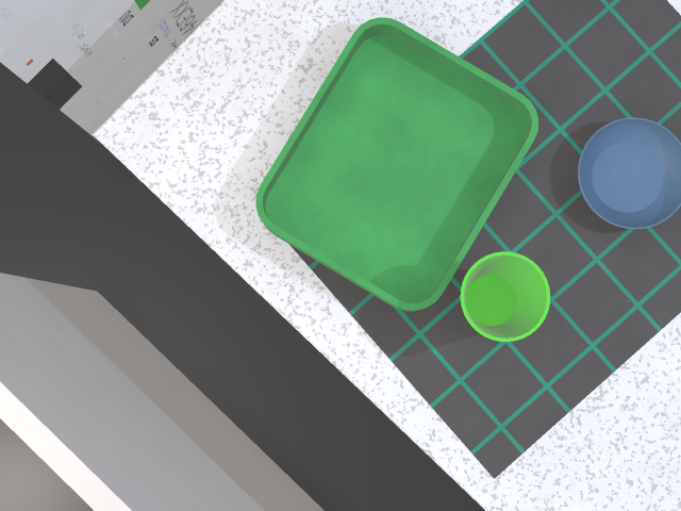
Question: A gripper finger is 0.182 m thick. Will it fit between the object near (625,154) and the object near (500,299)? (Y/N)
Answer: N

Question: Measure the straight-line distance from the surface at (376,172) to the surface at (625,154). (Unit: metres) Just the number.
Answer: 0.242

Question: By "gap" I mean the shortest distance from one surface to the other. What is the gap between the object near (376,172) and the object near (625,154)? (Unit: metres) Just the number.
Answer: 0.047

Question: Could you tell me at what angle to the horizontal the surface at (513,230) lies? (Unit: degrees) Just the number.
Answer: 0

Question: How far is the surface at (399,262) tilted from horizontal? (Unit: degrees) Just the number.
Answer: 0

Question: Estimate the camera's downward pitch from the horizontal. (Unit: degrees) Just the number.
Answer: 86

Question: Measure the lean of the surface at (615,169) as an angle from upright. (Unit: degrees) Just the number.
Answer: 90

